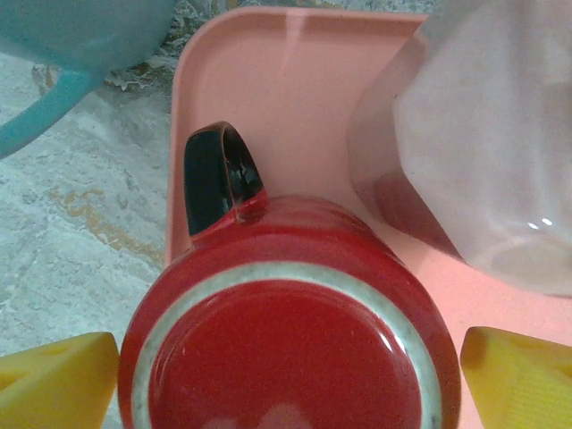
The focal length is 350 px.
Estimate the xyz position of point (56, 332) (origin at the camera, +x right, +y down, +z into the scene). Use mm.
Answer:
(-116, 59, 174)

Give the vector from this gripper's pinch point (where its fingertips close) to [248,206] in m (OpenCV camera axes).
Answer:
(-0.013, -0.038, 0.010)

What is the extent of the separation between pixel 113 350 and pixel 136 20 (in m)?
0.114

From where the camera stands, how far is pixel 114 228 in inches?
6.58

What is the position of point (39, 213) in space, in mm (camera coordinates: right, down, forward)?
(-121, -1, 169)

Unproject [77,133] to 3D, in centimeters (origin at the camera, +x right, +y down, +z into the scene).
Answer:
(-10.0, -3.9, 16.4)

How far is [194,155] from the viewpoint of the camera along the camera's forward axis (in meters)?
0.103

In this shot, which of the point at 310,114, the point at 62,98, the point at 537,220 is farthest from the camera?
the point at 310,114

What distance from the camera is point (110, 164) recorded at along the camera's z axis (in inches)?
6.47

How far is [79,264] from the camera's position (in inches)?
6.70

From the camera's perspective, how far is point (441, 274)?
0.511 ft

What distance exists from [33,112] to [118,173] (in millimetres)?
49

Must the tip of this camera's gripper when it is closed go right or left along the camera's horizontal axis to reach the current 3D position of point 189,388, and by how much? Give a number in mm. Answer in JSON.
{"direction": "left", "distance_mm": 23}

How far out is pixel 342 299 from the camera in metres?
0.073

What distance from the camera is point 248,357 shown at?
7.5 centimetres

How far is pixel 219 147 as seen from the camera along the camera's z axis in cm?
10.2

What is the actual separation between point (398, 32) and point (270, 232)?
0.116 meters

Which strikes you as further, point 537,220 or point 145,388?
point 145,388

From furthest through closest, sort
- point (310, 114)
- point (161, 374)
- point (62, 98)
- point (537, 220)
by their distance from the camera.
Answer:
point (310, 114)
point (62, 98)
point (161, 374)
point (537, 220)

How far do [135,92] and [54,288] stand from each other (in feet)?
0.342

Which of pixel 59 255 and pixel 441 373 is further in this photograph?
pixel 59 255

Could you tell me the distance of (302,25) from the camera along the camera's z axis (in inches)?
5.73

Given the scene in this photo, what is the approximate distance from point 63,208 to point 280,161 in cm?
10.8

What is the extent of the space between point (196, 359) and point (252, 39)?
5.15 inches

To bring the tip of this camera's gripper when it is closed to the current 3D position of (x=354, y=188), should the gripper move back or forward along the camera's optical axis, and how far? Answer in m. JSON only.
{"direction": "forward", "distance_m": 0.061}

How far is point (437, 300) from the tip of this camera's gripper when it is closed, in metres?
0.093

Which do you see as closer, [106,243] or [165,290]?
[165,290]
